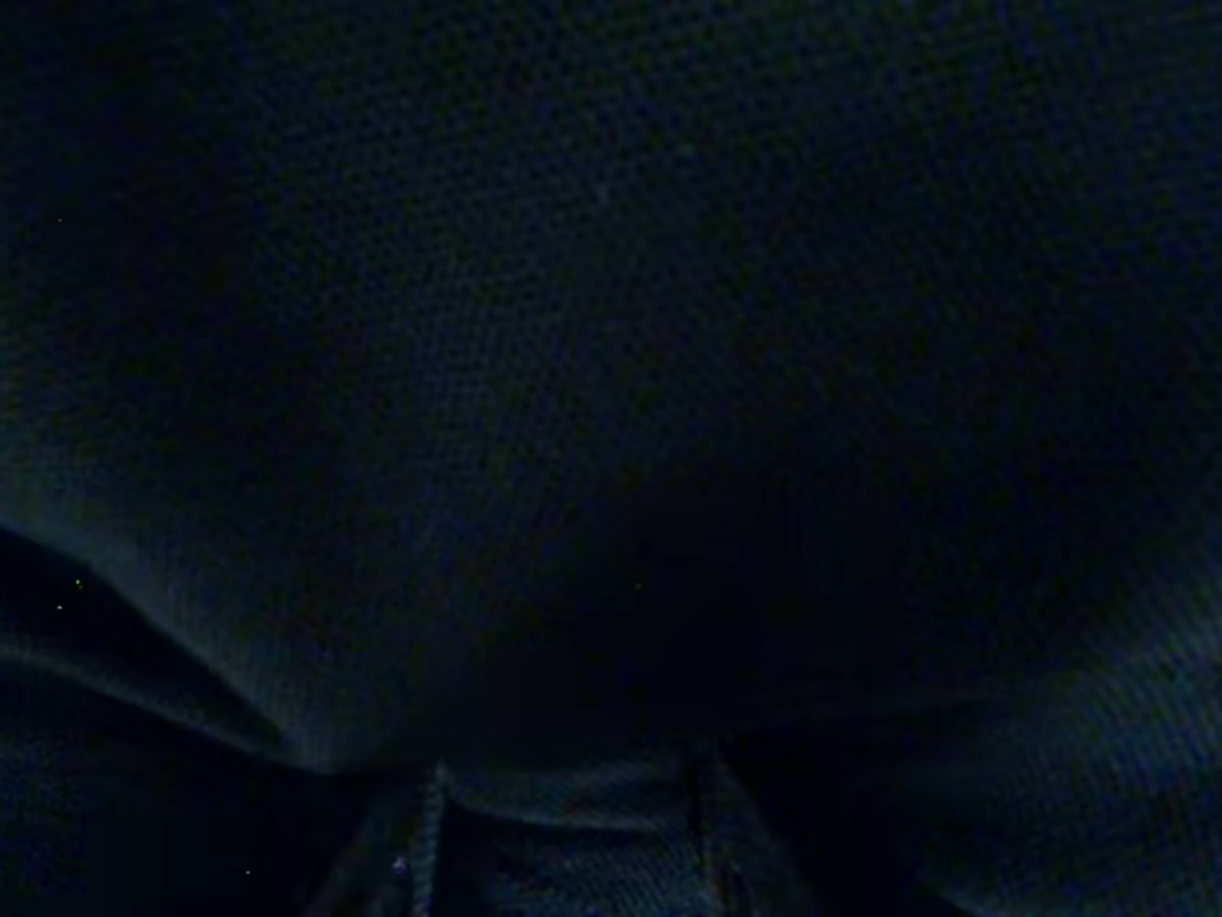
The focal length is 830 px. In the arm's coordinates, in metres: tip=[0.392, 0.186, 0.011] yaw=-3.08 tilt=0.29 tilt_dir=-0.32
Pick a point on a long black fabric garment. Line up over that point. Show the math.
Long black fabric garment: at (482, 385)
Where the gripper would land: (567, 756)
Gap right in the image: about -0.007 m
Gap up in the image: about 0.044 m
Image right, in the arm's axes = (cos(yaw), sin(yaw)) = (cos(-3.08), sin(-3.08)) = (-0.998, -0.062)
Image up, in the arm's axes = (-sin(yaw), cos(yaw)) = (0.062, -0.998)
Move = gap right * image right + gap up * image up = -0.007 * (-0.998, -0.062) + 0.044 * (0.062, -0.998) = (0.010, -0.043) m
New position = tip + move = (0.392, 0.186) + (0.010, -0.043) = (0.402, 0.143) m
Distance to move = sqrt(0.010^2 + (-0.043)^2) = 0.044 m
Lined up to begin with (within 0.02 m)? 0.044 >= 0.02, so no
